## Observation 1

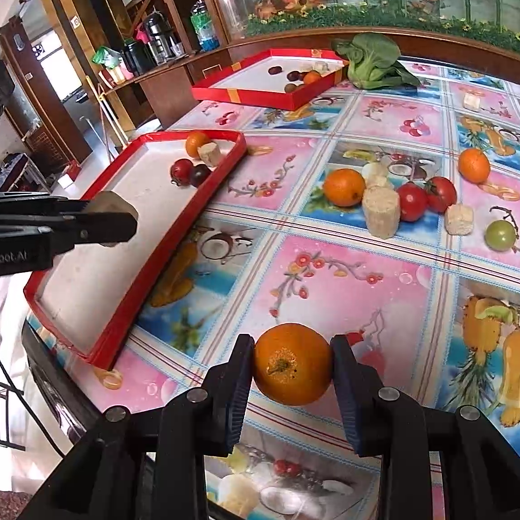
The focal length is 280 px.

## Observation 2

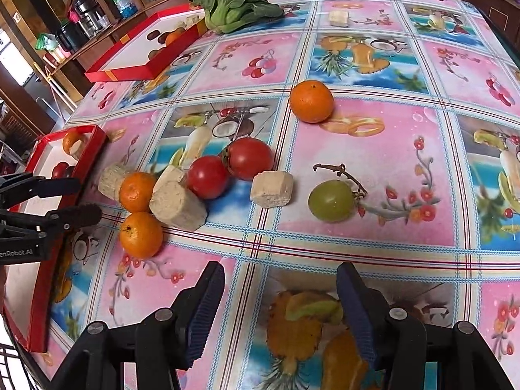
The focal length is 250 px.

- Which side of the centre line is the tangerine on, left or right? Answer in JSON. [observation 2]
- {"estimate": "left"}
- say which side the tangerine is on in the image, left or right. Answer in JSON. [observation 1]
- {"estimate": "right"}
